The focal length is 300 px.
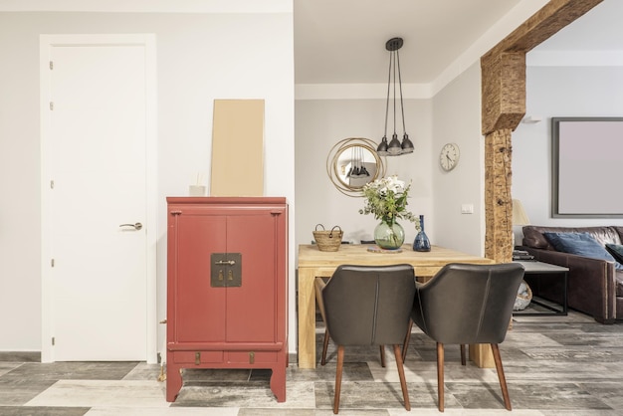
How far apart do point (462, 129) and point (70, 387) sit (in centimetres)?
425

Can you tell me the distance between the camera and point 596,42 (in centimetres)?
377

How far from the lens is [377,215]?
101 inches

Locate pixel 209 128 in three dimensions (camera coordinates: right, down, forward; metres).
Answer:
(-0.80, -0.62, 2.39)

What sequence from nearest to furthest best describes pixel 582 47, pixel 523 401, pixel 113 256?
pixel 523 401 < pixel 113 256 < pixel 582 47

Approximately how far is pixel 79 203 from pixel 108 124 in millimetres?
650

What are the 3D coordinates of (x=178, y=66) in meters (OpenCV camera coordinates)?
(-1.05, -1.12, 2.39)

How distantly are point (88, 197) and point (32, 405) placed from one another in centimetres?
137

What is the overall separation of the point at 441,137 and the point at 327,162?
5.12 ft

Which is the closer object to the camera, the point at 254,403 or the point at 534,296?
the point at 254,403

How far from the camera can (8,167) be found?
237 cm

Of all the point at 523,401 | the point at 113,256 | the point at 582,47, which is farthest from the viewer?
the point at 582,47

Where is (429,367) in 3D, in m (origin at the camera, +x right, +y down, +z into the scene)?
(0.88, 1.19, 2.26)

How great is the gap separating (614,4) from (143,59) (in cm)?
434

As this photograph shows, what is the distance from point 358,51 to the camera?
3500 mm

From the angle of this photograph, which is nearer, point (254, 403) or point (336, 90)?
point (254, 403)

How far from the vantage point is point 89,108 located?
2.36 metres

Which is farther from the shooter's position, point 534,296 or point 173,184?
point 534,296

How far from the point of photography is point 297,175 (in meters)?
4.36

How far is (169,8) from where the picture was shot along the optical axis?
7.82 feet

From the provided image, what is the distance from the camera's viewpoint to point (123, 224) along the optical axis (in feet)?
7.67

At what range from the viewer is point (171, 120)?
2383mm

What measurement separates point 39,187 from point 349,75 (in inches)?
140
